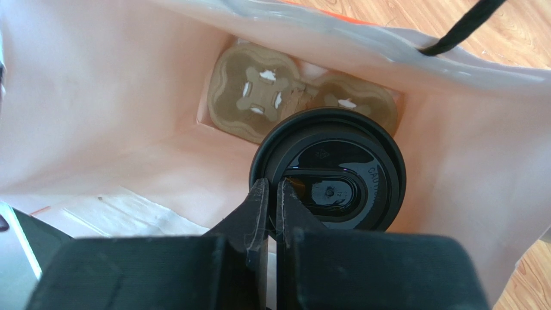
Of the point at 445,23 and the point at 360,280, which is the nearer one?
the point at 360,280

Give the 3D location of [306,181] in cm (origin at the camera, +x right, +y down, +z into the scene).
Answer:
(1.8, 1.5, 14.8)

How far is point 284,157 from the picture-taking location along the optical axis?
0.141 meters

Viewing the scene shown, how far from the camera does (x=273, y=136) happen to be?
0.489 ft

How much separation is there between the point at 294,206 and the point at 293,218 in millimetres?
12

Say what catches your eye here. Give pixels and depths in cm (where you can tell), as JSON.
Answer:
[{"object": "brown moulded-pulp cup carrier", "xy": [255, 97]}, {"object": "round black plastic lid", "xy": [329, 171], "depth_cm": 14.4}]

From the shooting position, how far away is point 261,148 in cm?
15.1

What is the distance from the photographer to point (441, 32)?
364 mm

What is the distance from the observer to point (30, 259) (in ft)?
1.253

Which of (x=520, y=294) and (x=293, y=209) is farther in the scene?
(x=520, y=294)

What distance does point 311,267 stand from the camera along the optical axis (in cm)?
3.2

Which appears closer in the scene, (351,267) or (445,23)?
(351,267)

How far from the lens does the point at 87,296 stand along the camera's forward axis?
0.030 m

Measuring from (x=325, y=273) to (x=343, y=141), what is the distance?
117 mm

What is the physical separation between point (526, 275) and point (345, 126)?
355mm

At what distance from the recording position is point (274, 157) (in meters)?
0.147

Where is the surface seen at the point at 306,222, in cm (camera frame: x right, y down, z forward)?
(1.1, 2.2, 8.7)

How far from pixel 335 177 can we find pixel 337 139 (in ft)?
0.066
